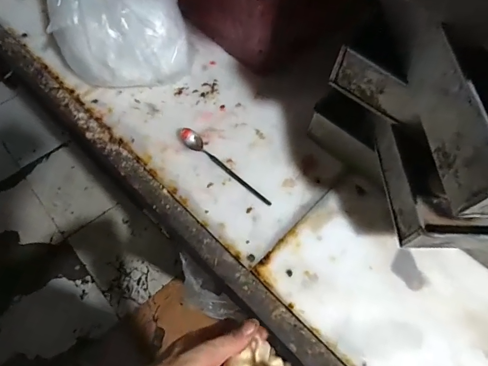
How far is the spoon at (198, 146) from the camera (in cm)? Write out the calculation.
Opposite edges: (178, 129), (270, 205)
Real size across the line of sight ~ 18.5 cm
Size in the image = sqrt((270 - 178)**2 + (205 - 129)**2) = 119 px
Focal length ~ 370 px
Distance from the camera = focal length * real size / size in the image = 370 * 18.5 / 119 = 57.5 cm
